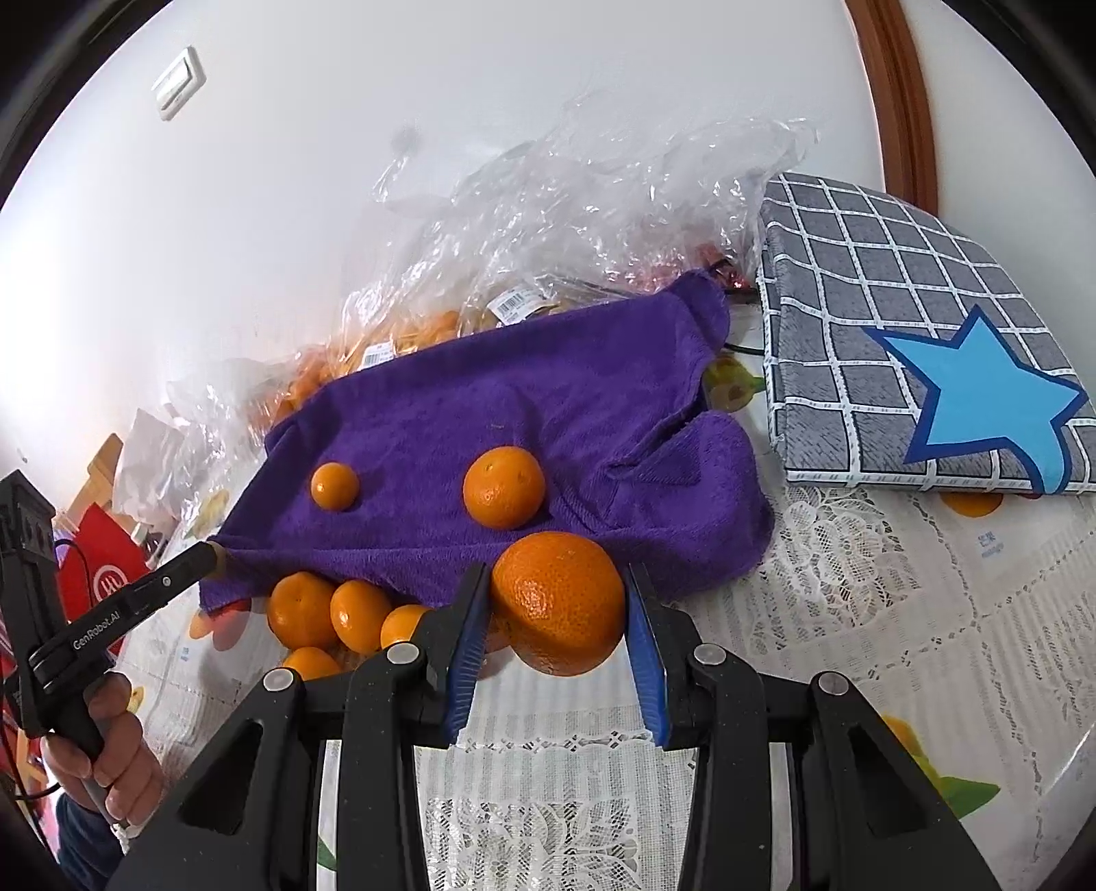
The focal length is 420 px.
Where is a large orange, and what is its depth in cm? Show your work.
Position in the image: (557, 589)
Opposite edges: (503, 629), (618, 574)
Apparent span = √((618 − 503)² + (629 − 574)²) = 127 px
True span ≈ 3.4 cm
Distance from the camera = focal length × true span ÷ apparent span = 420 × 3.4 ÷ 127 = 11.2 cm
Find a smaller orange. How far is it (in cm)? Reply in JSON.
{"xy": [359, 604], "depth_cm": 16.8}
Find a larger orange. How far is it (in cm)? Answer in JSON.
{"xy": [299, 611], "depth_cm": 16.8}
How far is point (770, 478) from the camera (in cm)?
18.0
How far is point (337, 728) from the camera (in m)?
0.062
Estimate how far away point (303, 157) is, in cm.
32.7
